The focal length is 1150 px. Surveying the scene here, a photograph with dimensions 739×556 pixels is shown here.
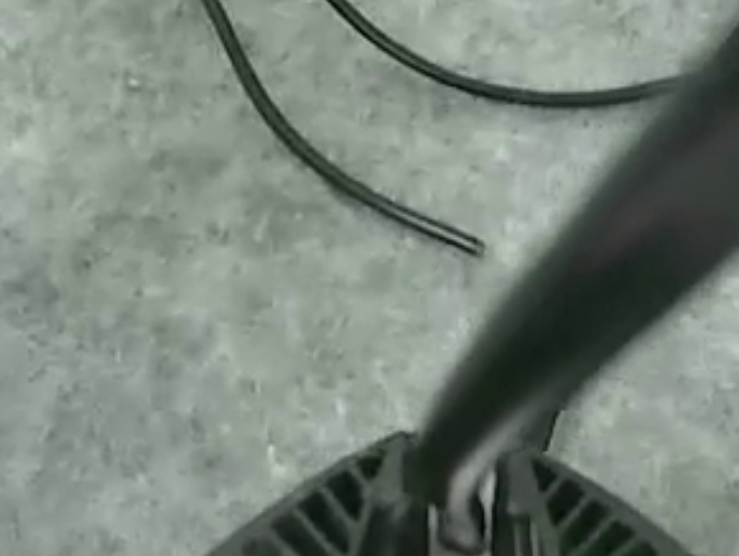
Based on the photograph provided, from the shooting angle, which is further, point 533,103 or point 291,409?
point 533,103

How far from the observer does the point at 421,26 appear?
25.8 centimetres

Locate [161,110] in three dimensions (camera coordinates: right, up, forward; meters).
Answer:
(-0.043, 0.035, 0.255)

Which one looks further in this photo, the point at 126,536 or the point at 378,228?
the point at 378,228

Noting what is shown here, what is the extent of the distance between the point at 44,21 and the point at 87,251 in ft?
0.199

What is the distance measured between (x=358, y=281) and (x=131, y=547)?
0.209 ft

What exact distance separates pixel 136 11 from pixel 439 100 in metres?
0.072

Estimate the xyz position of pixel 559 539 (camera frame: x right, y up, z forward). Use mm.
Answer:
(19, -26, 113)

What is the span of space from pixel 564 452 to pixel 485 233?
0.049m

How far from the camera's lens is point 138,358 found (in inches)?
9.00

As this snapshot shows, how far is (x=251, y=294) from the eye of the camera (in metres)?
0.232

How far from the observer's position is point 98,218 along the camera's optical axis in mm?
244

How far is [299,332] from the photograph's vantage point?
8.92 inches

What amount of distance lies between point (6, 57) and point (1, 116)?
15 mm

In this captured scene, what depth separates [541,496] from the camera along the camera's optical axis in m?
0.121

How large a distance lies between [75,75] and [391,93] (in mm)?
68

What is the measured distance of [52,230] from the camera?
0.801 ft

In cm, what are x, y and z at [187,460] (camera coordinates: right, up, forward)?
(-3.3, -3.3, 21.8)

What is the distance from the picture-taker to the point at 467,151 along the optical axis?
0.241 meters

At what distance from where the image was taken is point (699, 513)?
200 millimetres
